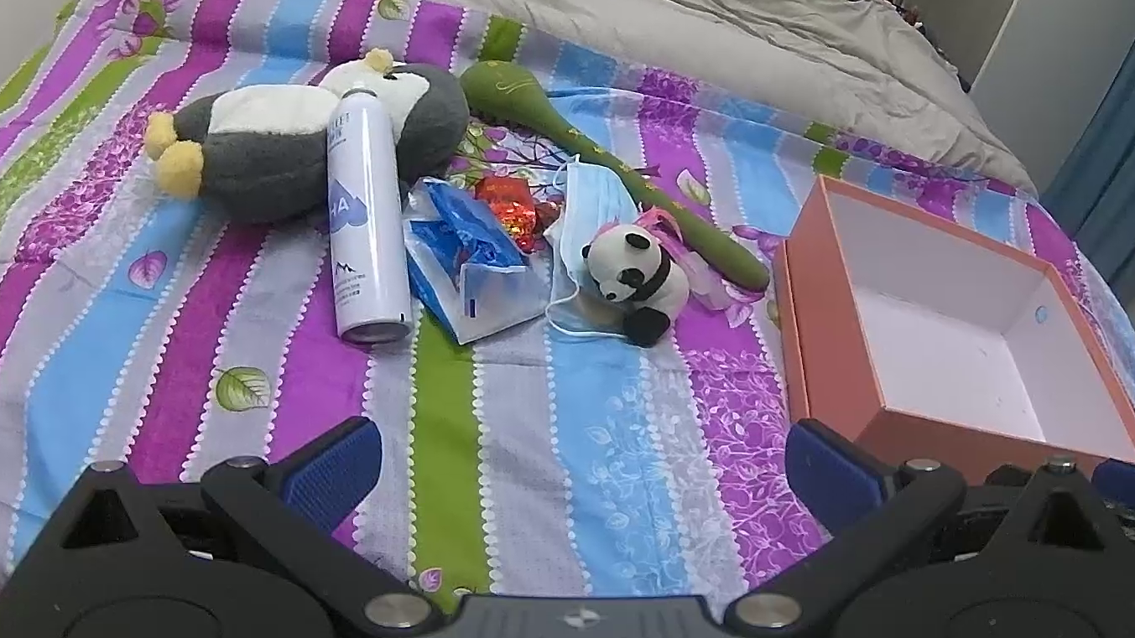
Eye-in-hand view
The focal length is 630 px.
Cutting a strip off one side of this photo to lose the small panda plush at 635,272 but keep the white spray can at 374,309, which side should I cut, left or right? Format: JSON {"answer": "right"}
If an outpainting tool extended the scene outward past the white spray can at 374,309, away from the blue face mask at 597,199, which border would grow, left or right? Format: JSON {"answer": "left"}
